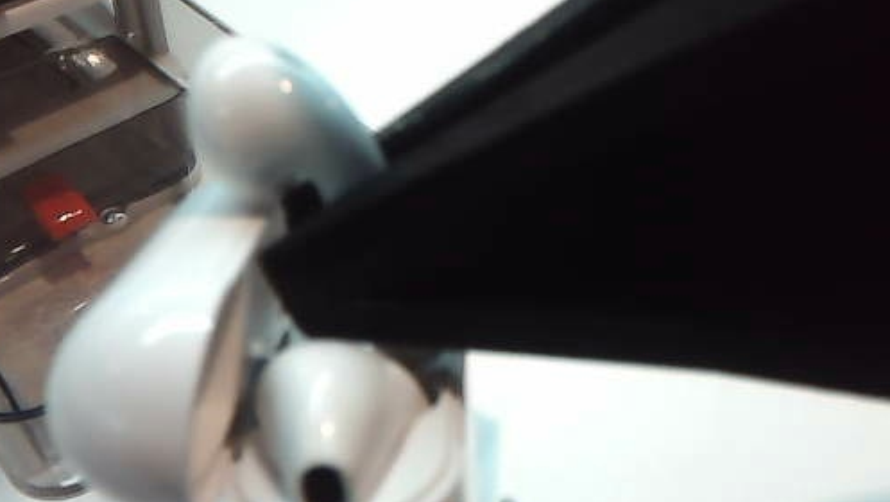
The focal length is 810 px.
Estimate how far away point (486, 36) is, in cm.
45.5
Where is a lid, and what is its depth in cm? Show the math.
Pixel: (144, 393)
Edges: (77, 323), (244, 359)
Size in pixels = sqrt((244 - 77)^2 + (359 - 323)^2) = 171 px
Real size: about 1.4 cm
Distance from the camera = focal length * real size / size in pixels = 810 * 1.4 / 171 = 6.6 cm
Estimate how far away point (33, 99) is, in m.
0.29
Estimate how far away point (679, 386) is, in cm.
30.4
